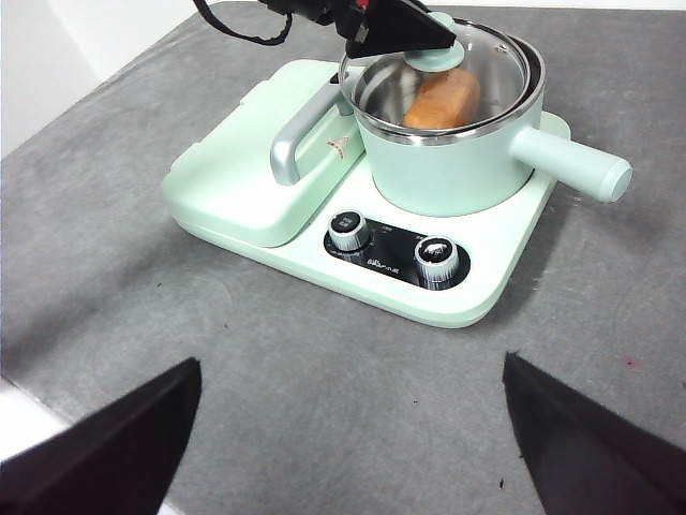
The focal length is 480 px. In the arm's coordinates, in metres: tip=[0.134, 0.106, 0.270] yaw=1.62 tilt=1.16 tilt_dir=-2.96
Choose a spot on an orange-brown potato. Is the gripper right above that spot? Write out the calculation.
Orange-brown potato: pixel (442, 99)
Where the gripper would land: below the image
Error right in the image ~ 0.046 m
Error up in the image ~ 0.306 m
Image right, in the arm's axes = (cos(yaw), sin(yaw)) = (cos(1.62), sin(1.62)) = (-0.049, 0.999)
Image up, in the arm's axes = (-sin(yaw), cos(yaw)) = (-0.999, -0.049)
Move = error right * image right + error up * image up = 0.046 * (-0.049, 0.999) + 0.306 * (-0.999, -0.049) = (-0.308, 0.031) m
New position = tip + move = (0.134, 0.106) + (-0.308, 0.031) = (-0.174, 0.137) m
Distance to move = sqrt((-0.308)**2 + 0.031**2) = 0.310 m
Lined up (within 0.02 m)? 0.310 >= 0.02, so no
